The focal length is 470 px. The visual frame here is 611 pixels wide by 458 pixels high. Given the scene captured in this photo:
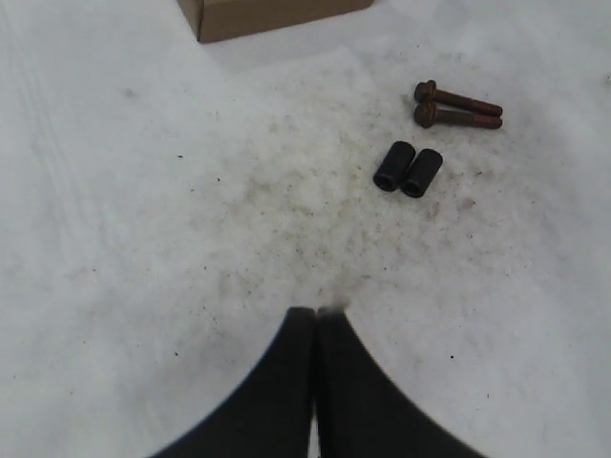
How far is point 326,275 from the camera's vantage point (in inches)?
11.60

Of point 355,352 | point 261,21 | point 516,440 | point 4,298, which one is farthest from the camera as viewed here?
point 261,21

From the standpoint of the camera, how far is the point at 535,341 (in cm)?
31.5

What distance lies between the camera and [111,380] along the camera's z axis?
24.3 cm

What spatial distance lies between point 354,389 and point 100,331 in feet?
0.69

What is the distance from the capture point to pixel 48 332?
0.800ft

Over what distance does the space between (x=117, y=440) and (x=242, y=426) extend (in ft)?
0.67

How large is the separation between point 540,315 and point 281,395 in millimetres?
299

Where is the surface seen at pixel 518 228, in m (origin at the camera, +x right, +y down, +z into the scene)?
(0.155, 0.015, 0.346)

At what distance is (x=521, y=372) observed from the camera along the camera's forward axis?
30.4 centimetres

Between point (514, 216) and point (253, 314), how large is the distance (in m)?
0.21

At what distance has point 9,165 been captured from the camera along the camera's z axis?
0.885 ft

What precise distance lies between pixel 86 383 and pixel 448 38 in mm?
365

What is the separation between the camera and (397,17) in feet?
1.30

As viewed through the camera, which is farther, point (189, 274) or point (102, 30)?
point (102, 30)

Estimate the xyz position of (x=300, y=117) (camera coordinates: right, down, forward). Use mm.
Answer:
(-4, -64, 334)

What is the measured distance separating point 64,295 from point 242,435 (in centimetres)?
22.3

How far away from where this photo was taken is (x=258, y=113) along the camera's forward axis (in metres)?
0.33

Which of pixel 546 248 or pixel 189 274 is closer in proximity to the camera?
pixel 189 274

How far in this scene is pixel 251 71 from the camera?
1.108 ft

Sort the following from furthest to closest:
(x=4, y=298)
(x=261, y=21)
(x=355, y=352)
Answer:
(x=261, y=21), (x=4, y=298), (x=355, y=352)

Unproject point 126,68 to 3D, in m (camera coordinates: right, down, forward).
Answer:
(-0.118, -0.092, 0.313)

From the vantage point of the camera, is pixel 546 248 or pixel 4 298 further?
pixel 546 248
